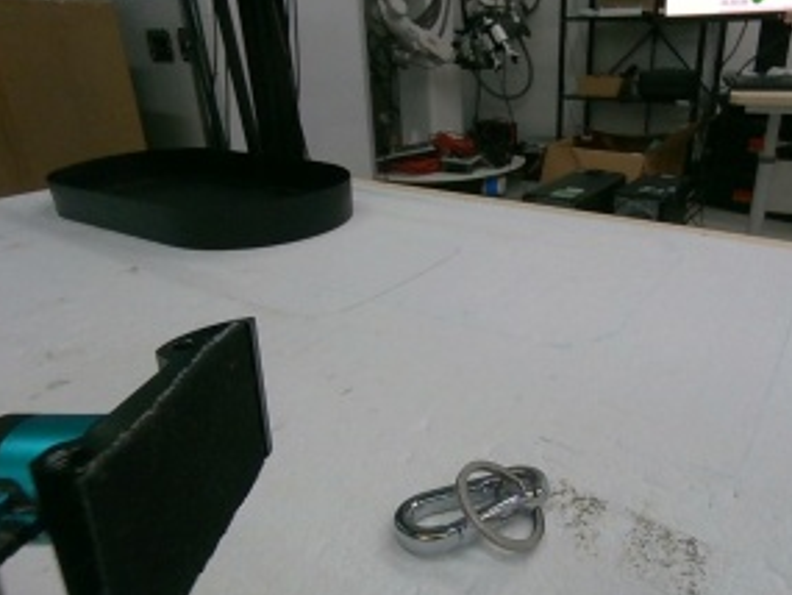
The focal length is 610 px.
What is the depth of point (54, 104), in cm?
169.6
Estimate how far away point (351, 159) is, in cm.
249.3
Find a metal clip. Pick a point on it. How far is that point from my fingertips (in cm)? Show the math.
Where the fingertips would meet: pixel (522, 354), depth ~ 11.2 cm
Metal clip: pixel (507, 493), depth ~ 18.4 cm
Forward = object depth - fingertip depth = 18.4 - 11.2 = 7.2 cm
Right of the fingertips ~ 0.1 cm
Down from the fingertips ~ 4.7 cm
Distance = sqrt(forward**2 + right**2 + down**2) = sqrt(7.2**2 + 0.1**2 + 4.7**2) = 8.6 cm
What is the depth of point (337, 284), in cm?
35.2
